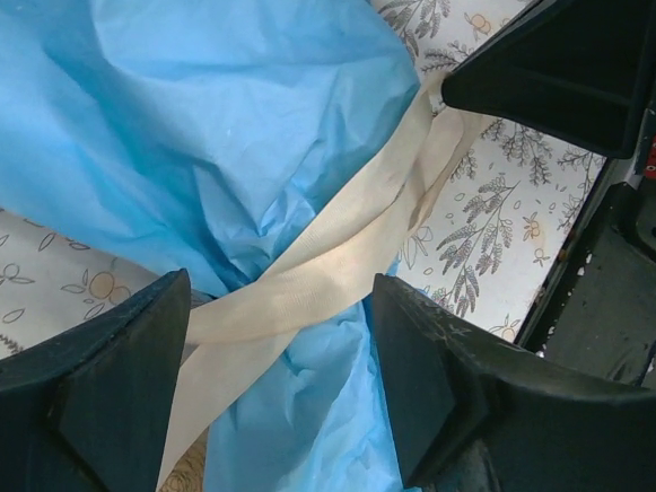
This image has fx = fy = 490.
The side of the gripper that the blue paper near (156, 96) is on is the left.
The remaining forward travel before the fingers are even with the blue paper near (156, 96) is 46 mm.
